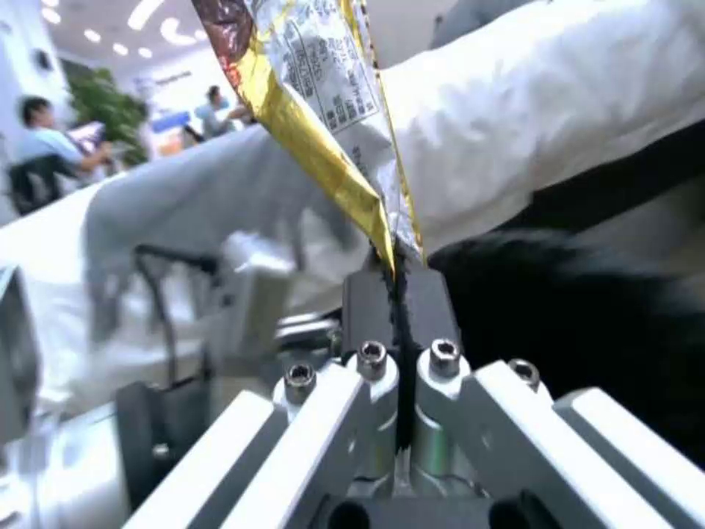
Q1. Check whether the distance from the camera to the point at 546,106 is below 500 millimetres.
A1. no

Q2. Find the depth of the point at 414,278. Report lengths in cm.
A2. 12.6 centimetres

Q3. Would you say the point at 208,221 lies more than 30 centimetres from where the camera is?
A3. yes

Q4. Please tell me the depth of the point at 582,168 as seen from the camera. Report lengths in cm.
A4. 75.3 centimetres

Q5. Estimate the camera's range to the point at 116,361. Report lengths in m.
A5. 0.597 metres

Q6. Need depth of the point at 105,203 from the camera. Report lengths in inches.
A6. 23.5 inches

